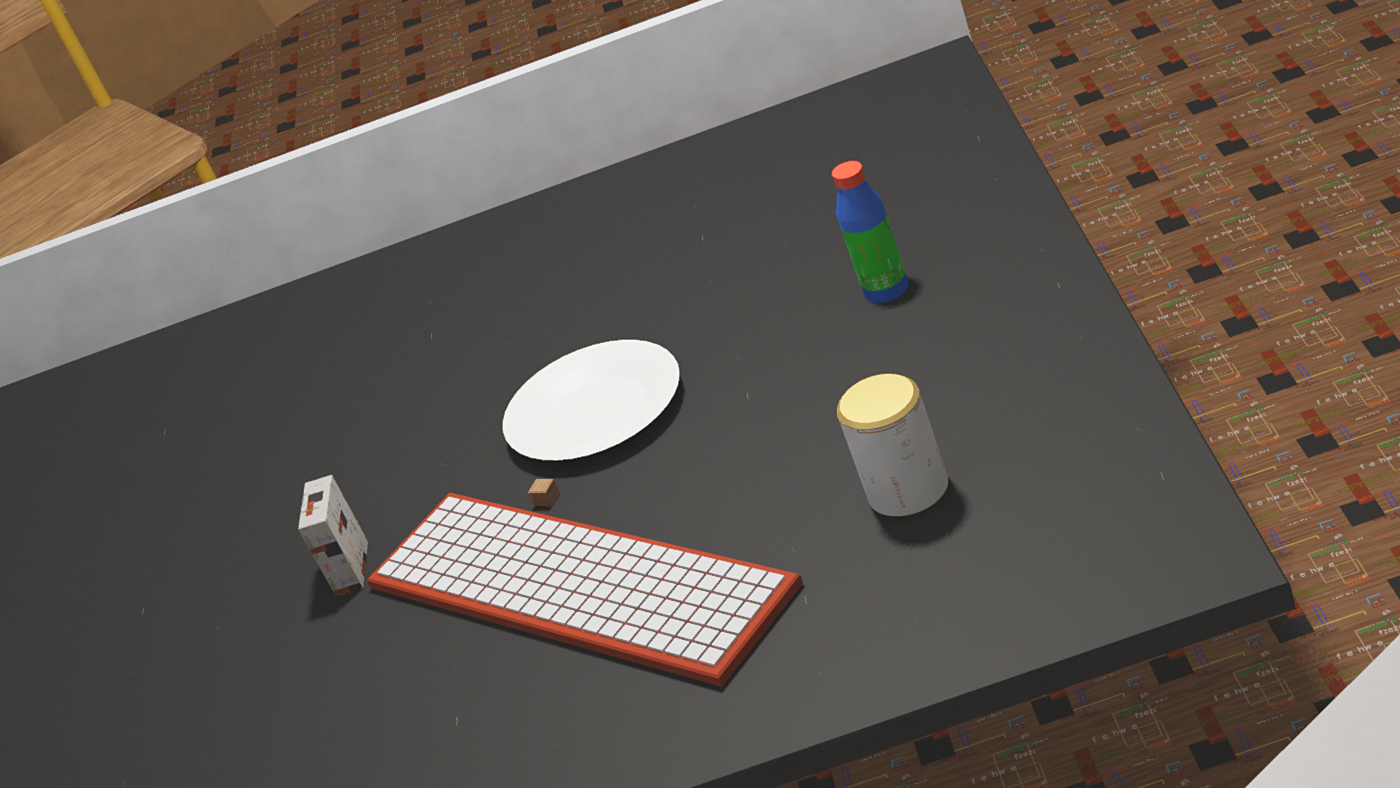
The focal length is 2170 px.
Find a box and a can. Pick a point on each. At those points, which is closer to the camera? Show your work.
Box: at (333, 535), depth ~ 205.9 cm
Can: at (892, 445), depth ~ 187.2 cm
Depths: 187.2 < 205.9
Closer to the camera: can
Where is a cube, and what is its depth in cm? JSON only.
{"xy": [544, 492], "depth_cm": 209.4}
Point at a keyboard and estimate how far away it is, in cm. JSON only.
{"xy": [589, 586], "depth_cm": 196.1}
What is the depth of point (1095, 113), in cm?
386.9
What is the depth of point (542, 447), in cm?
216.8
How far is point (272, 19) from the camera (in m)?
5.424
